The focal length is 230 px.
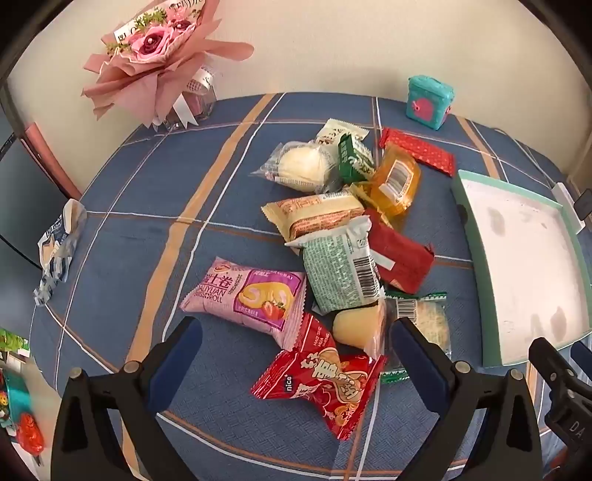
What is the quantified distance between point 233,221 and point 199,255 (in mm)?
54

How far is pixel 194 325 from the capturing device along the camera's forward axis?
0.311 ft

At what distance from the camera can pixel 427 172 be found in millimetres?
256

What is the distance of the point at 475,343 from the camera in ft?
0.502

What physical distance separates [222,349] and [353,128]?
1.075 ft

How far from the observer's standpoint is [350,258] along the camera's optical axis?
0.159m

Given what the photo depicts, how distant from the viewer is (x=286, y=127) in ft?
1.087

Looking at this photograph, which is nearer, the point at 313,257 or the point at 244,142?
the point at 313,257

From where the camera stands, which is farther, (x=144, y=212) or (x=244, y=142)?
(x=244, y=142)

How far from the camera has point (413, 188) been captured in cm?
19.7

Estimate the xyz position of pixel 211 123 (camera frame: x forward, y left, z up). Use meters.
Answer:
(0.381, 0.168, 0.263)

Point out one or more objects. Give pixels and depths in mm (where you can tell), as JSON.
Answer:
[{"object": "pink Swiss-roll packet", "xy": [244, 295], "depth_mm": 162}, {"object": "green-and-white packet", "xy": [340, 273], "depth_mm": 164}, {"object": "red dotted packet", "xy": [417, 150], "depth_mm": 264}, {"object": "blue plaid tablecloth", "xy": [147, 229], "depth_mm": 260}, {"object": "teal box", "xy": [429, 101], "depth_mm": 274}, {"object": "crumpled wrapper", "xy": [59, 251]}]

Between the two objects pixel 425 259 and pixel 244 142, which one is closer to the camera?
pixel 425 259

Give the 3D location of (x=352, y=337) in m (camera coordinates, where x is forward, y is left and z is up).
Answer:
(0.155, -0.042, -0.061)

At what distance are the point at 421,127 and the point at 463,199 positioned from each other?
0.198 m

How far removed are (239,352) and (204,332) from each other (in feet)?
0.130

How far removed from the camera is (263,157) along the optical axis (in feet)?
0.975

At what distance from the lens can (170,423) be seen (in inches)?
5.71
